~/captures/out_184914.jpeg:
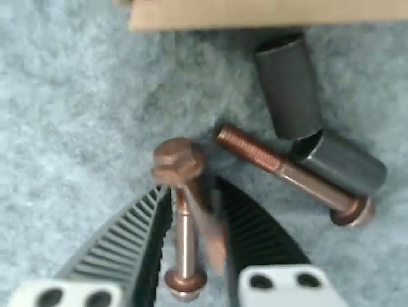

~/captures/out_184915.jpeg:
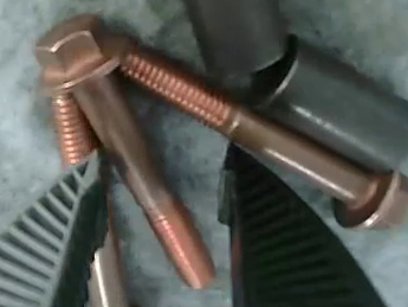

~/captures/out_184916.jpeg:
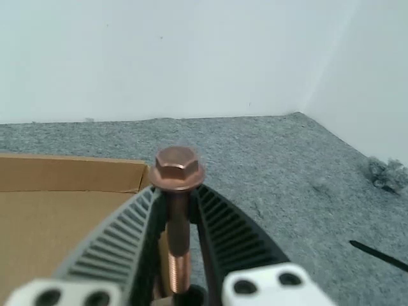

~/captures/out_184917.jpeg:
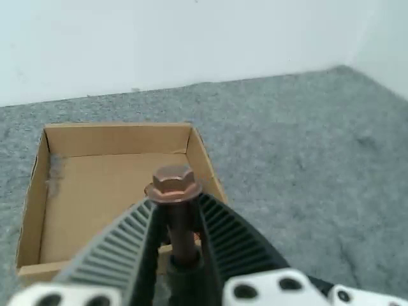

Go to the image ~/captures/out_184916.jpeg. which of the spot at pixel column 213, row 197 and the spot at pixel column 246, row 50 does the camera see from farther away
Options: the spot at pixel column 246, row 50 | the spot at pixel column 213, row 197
the spot at pixel column 246, row 50

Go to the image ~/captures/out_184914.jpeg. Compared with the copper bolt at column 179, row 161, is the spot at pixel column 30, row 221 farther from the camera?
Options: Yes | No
Yes

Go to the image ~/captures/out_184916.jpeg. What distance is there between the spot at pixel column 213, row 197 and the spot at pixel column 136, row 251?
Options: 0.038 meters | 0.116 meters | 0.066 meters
0.038 meters

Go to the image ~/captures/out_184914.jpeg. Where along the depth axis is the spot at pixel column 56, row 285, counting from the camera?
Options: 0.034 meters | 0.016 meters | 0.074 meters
0.074 meters

